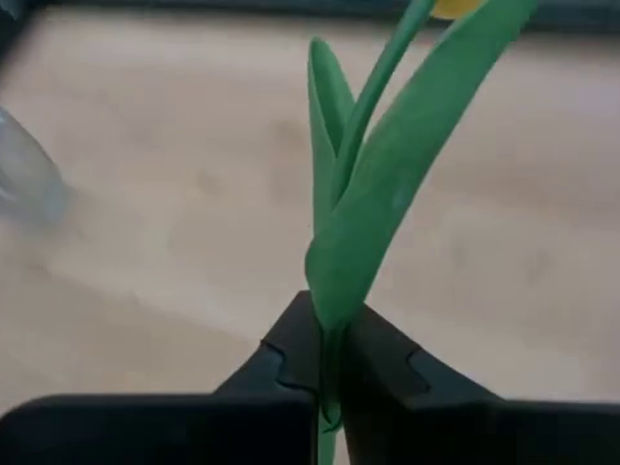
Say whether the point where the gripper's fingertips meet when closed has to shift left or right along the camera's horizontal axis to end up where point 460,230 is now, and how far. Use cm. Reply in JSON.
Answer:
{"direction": "right", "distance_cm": 10.0}

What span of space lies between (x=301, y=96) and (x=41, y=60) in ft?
1.04

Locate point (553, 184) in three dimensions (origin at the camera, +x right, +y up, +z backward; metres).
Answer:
(0.172, 0.034, -0.302)

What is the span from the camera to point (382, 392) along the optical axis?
2.50 inches

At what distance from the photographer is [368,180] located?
8.6cm

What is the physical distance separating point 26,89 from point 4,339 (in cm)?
27.8

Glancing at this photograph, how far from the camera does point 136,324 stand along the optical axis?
1.004 feet

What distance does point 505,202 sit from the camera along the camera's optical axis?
302mm

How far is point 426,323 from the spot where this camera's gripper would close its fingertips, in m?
0.18

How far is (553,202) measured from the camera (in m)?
0.30

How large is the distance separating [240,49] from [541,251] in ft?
1.05

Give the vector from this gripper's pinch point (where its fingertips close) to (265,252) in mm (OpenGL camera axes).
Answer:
(-39, 4, -205)

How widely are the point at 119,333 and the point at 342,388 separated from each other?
0.27 meters

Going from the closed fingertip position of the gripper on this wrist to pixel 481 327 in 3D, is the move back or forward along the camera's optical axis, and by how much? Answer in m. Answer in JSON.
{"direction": "forward", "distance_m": 0.160}

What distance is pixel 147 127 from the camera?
1.266 ft

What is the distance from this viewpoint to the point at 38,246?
35.1 cm

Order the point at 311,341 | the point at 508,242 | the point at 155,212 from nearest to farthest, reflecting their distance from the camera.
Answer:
the point at 311,341
the point at 508,242
the point at 155,212

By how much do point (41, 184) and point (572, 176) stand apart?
41.7 cm

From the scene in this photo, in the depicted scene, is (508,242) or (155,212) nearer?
(508,242)

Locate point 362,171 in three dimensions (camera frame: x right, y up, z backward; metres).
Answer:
(0.011, 0.013, -0.086)

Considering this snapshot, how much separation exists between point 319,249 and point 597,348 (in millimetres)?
244

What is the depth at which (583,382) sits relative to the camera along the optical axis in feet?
0.81

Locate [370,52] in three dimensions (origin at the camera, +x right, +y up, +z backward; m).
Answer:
(0.054, 0.163, -0.378)

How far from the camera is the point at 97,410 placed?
0.108ft

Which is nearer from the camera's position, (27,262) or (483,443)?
(483,443)

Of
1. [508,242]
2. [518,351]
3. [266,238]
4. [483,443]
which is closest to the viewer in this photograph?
[483,443]

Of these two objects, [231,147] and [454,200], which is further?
[231,147]
